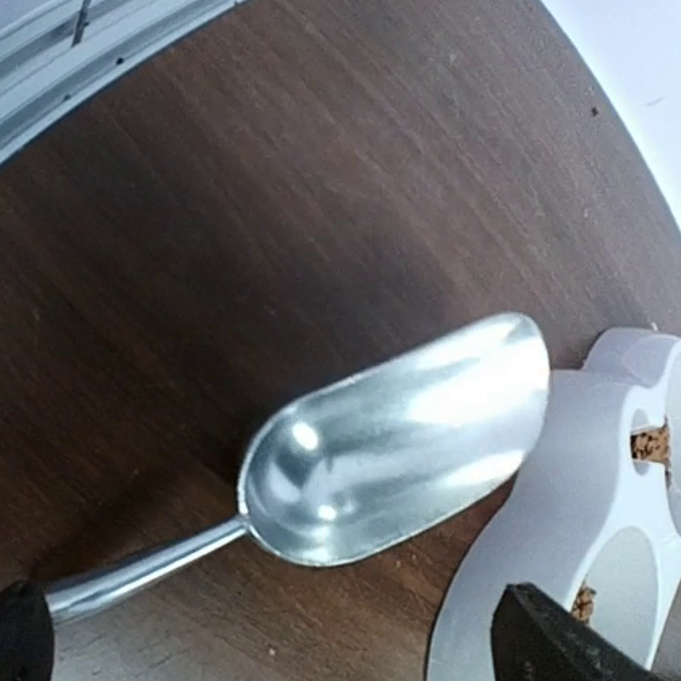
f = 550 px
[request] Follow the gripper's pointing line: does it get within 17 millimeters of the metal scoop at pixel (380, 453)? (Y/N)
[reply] N
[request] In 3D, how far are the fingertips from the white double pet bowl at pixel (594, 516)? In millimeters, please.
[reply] 186
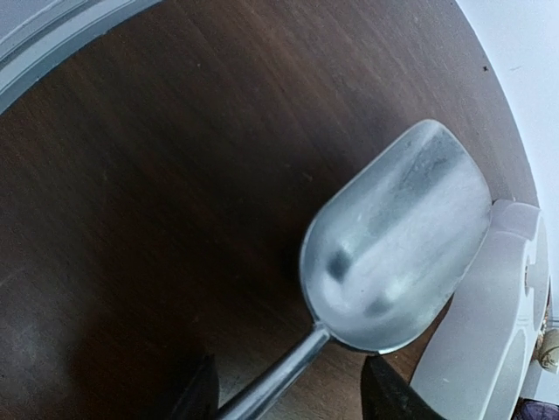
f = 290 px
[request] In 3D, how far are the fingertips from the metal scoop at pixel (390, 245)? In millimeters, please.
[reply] 55
